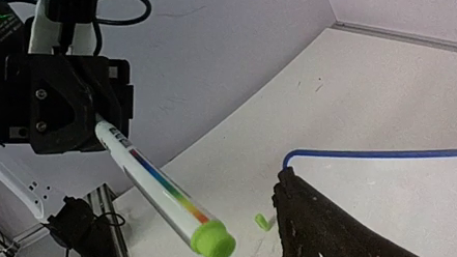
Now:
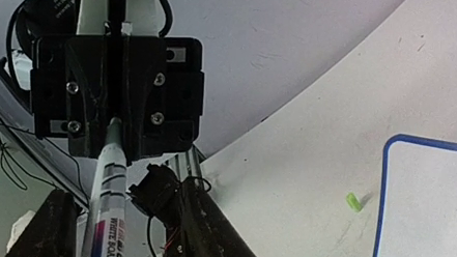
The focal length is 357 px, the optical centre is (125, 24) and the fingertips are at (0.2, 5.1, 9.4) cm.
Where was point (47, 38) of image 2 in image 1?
[14, 54]
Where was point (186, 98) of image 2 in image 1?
[121, 105]
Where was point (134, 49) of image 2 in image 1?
[90, 63]
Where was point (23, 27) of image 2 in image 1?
out of view
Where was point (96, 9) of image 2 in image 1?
[48, 34]
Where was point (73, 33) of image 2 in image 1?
[26, 53]
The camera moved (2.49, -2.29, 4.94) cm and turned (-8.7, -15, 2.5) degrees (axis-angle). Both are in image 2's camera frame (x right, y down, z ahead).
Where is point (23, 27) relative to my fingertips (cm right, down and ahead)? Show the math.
Same point in image 1: out of view, so can't triangulate
Depth by eye ~ 27.5 cm
Right of the camera ~ -8.1 cm
Down from the camera ~ 0.2 cm
Offset = (right, down, depth) - fingertips = (-8.1, 0.2, 27.5) - (0.2, 5.1, 9.4) = (-8.3, -4.9, 18.1) cm
Would the fingertips close on that exact spot? no
